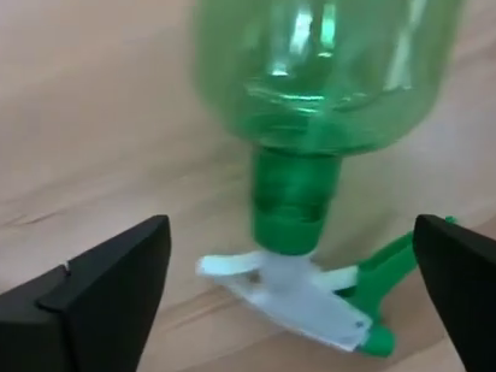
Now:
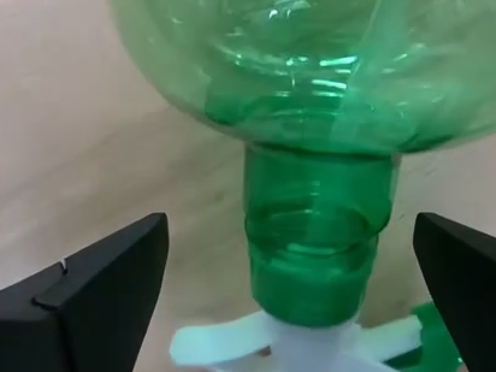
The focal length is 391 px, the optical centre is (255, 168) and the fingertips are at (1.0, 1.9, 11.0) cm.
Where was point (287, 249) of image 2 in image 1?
[275, 208]
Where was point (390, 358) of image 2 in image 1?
[338, 289]
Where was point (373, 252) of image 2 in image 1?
[326, 211]
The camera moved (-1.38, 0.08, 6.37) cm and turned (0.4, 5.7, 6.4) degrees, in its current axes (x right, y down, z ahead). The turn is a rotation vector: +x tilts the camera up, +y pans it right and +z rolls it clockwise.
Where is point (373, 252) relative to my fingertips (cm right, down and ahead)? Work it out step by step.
Same point in image 1: (326, 211)
Lens distortion: small
With the camera's turn undone = (326, 211) rotated by (-0.4, -5.7, -6.4) degrees = (291, 207)
Disparity in x = 291 − 373 = -82 px
Pixels from centre = 291 − 255 = 36 px
Depth = (focal length × move right − pixels from centre × move ahead) ÷ disparity = (391 × (-1.38) − 36 × 6.37) ÷ (-82) = (-539.58 − 229.32) ÷ (-82) = -768.9 ÷ (-82) = 9.4 cm
Right of the camera = (x − centre x) × depth ÷ focal length = (373 − 255) × 9.4 ÷ 391 = 2.8 cm
Down from the camera = (y − centre y) × depth ÷ focal length = (252 − 168) × 9.4 ÷ 391 = 2.0 cm
Offset = (right, down, depth) − fingertips = (2.8, 2.0, 9.4) − (1.0, 1.9, 11.0) = (1.8, 0.1, -1.6) cm
If I closed now, would that point be between the fingertips? yes
